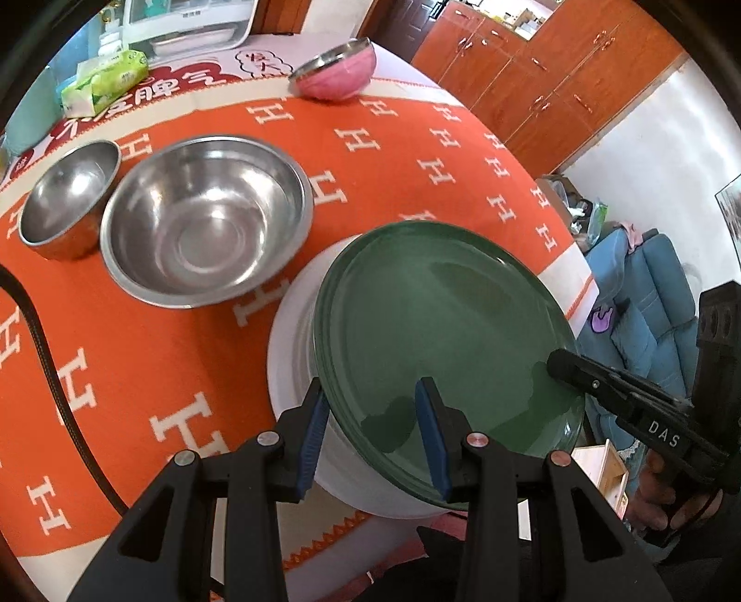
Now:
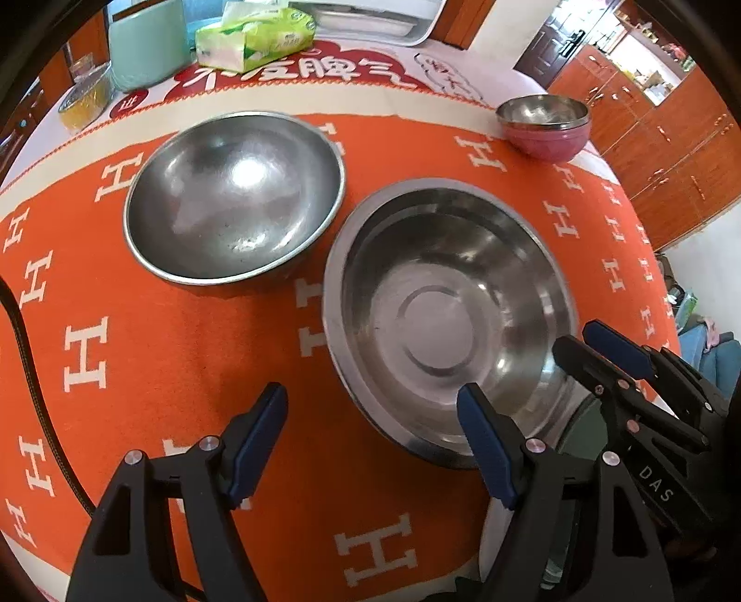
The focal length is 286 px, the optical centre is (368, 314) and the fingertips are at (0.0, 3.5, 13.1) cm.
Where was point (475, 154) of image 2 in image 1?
[263, 115]
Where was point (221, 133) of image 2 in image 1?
[61, 167]
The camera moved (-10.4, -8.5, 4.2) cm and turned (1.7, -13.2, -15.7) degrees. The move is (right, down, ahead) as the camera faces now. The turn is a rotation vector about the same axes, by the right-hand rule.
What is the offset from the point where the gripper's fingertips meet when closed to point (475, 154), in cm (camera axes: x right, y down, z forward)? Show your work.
Same point in image 1: (263, 115)
Lens distortion: too large to triangulate
Depth by eye ≈ 24.5 cm
Right of the camera ≈ 11.0 cm
Down from the camera ≈ -16.4 cm
From the fingertips = (right, down, depth) − fingertips = (11.0, -16.4, 24.5) − (0.0, 3.5, 13.1) = (11.0, -19.9, 11.4) cm
Between the fingers? no
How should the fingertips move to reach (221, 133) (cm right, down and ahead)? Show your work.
Same point in image 1: (61, 167)
Lens distortion: too large to triangulate
Depth by eye ≈ 12.2 cm
Right of the camera ≈ -8.4 cm
Down from the camera ≈ -10.3 cm
From the fingertips = (right, down, depth) − fingertips = (-8.4, -10.3, 12.2) − (0.0, 3.5, 13.1) = (-8.4, -13.8, -0.9) cm
Between the fingers? no
